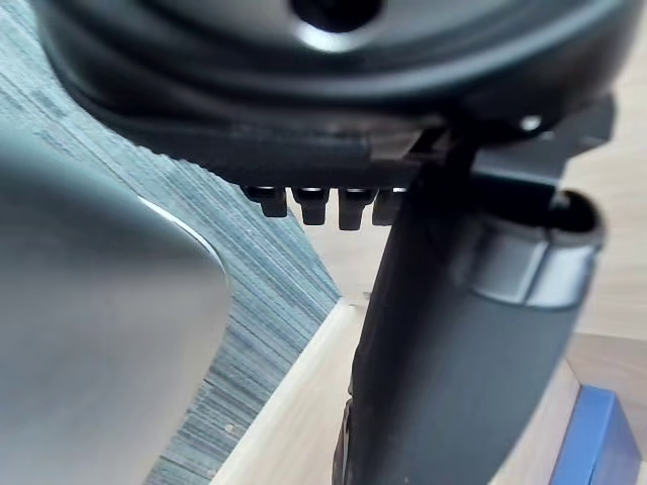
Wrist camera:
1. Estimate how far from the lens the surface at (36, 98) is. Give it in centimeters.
From the viewpoint of this photo, the surface at (36, 98) is 42.9 cm away.
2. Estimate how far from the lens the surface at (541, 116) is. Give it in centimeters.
From the viewpoint of this photo, the surface at (541, 116) is 4.6 cm away.
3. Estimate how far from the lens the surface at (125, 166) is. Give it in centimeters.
From the viewpoint of this photo, the surface at (125, 166) is 49.3 cm away.
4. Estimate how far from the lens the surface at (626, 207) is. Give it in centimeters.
From the viewpoint of this photo, the surface at (626, 207) is 22.0 cm away.
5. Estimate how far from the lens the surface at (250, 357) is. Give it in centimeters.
From the viewpoint of this photo, the surface at (250, 357) is 60.4 cm away.
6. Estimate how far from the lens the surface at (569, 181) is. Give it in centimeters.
From the viewpoint of this photo, the surface at (569, 181) is 23.7 cm away.
